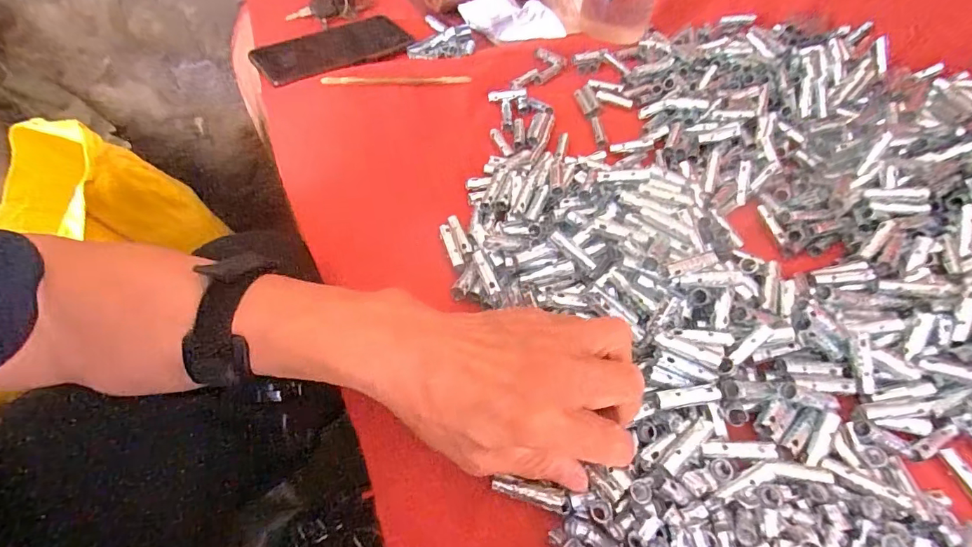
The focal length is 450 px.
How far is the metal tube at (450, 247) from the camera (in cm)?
34.1
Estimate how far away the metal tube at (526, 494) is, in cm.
24.5
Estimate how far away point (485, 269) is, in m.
0.32
